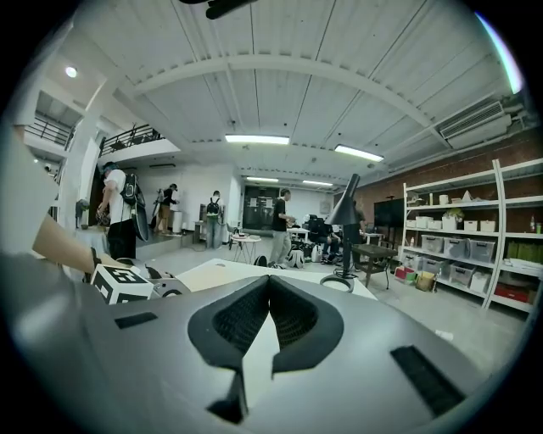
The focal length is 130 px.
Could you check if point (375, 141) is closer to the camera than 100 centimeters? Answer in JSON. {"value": false}
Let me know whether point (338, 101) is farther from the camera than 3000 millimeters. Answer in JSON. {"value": false}
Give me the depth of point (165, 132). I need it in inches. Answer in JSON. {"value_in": 89.1}
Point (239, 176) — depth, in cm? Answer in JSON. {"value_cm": 509.7}
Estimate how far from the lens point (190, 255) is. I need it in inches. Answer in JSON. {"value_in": 106.1}
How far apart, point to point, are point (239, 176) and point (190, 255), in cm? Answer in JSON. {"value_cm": 355.3}
